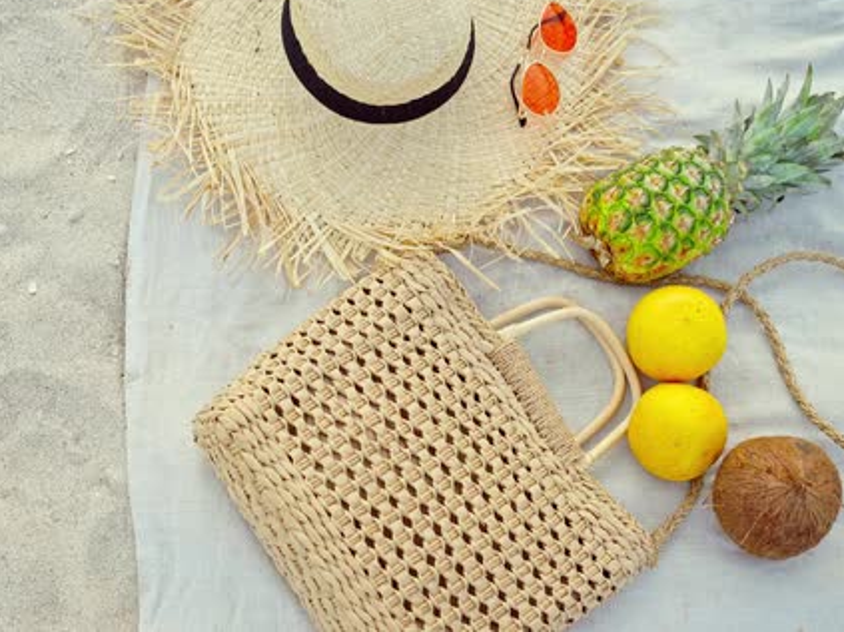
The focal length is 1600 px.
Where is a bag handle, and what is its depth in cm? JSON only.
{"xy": [609, 345], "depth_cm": 159.9}
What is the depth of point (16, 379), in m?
1.61
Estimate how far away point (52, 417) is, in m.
1.61
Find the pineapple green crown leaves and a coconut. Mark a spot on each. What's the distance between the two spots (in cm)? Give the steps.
Pineapple green crown leaves: at (779, 146), depth: about 153.1 cm
Coconut: at (777, 495), depth: about 147.0 cm
Offset in the image plane: about 32.7 cm
Depth offset = 153.1 - 147.0 = 6.1 cm
Total distance = sqrt(offset in the image plane^2 + depth offset^2) = sqrt(32.7^2 + 6.1^2) = 33.3 cm
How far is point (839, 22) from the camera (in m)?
1.72
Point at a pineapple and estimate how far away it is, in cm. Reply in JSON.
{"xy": [711, 184], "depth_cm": 151.9}
